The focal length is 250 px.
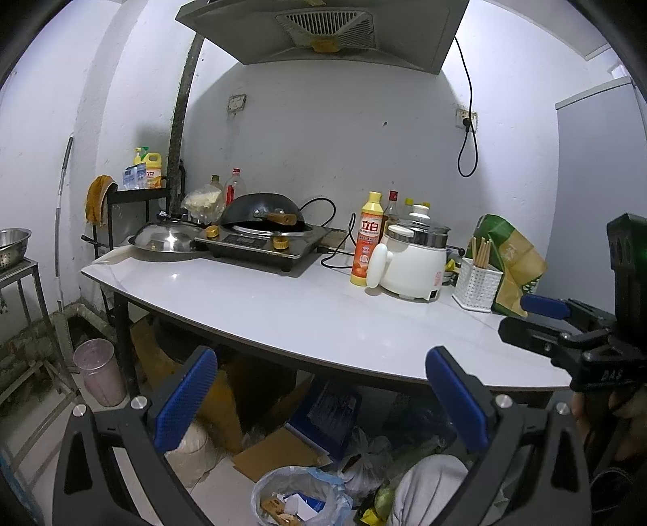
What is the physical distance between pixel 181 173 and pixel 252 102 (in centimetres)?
50.6

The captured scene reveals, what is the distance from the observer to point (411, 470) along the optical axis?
15.69 inches

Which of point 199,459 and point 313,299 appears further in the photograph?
point 199,459

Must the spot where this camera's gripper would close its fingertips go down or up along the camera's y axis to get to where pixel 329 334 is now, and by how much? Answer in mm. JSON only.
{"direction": "down", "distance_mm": 61}

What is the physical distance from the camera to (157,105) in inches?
33.73

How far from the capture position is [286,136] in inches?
36.26

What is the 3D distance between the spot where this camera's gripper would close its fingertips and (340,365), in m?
0.227

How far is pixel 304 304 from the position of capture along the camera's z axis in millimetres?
498

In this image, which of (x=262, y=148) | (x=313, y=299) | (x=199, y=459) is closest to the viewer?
(x=313, y=299)

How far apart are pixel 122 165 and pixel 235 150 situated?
56.8 cm

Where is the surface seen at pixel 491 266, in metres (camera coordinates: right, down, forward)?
(0.469, -0.029, 0.563)

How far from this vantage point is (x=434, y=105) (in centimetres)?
73.6

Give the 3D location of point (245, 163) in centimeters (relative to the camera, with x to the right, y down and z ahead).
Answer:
(-33.4, -50.5, 99.7)

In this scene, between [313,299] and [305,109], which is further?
[305,109]

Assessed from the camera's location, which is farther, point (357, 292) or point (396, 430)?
point (396, 430)

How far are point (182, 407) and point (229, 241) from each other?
0.614 meters

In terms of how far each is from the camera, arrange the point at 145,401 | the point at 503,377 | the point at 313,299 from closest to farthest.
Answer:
the point at 145,401 < the point at 503,377 < the point at 313,299

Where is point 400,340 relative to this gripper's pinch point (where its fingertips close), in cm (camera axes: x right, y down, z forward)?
(13.9, 7.7, 27.5)

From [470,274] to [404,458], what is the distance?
21.19 inches

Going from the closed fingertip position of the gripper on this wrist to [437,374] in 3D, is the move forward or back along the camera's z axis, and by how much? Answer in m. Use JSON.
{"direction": "back", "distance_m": 0.035}

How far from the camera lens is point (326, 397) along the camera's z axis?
63.3cm

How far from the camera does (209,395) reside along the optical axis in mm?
651

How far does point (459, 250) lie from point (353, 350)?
67.6 cm

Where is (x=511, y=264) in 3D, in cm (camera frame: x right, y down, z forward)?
(54.2, -3.3, 55.1)

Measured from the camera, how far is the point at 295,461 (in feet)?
1.722

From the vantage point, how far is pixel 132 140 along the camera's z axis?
31.69 inches

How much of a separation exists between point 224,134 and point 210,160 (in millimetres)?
144
